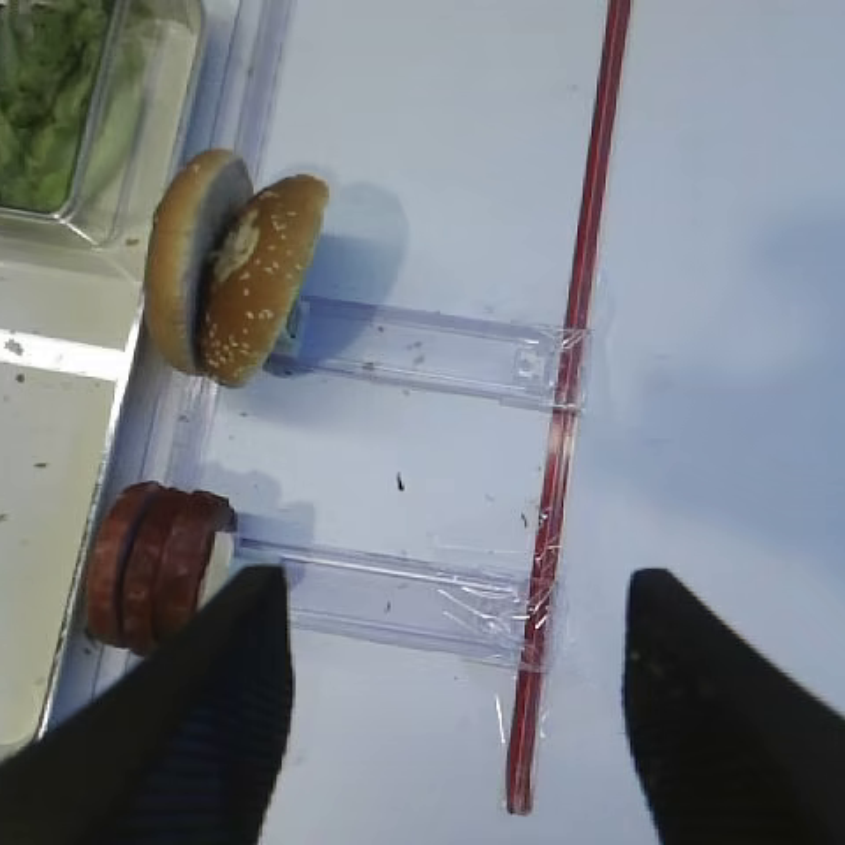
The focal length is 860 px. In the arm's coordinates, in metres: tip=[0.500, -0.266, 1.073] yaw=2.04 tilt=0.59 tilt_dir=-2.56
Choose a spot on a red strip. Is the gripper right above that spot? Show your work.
Red strip: at (562, 435)
Spot straight below the gripper: (494, 593)
Error right in the picture: about 0.031 m
Error up in the picture: about 0.070 m
Picture right, in the arm's axes = (cos(yaw), sin(yaw)) = (cos(2.04), sin(2.04)) = (-0.452, 0.892)
Picture up, in the arm's axes = (-sin(yaw), cos(yaw)) = (-0.892, -0.452)
Move = error right * picture right + error up * picture up = 0.031 * (-0.452, 0.892) + 0.070 * (-0.892, -0.452) = (-0.076, -0.004) m
Goal = tip + move = (0.500, -0.266) + (-0.076, -0.004) = (0.424, -0.270) m
Distance to move = sqrt((-0.076)^2 + (-0.004)^2) = 0.076 m
Lined up (within 0.02 m)? 0.076 >= 0.02, so no
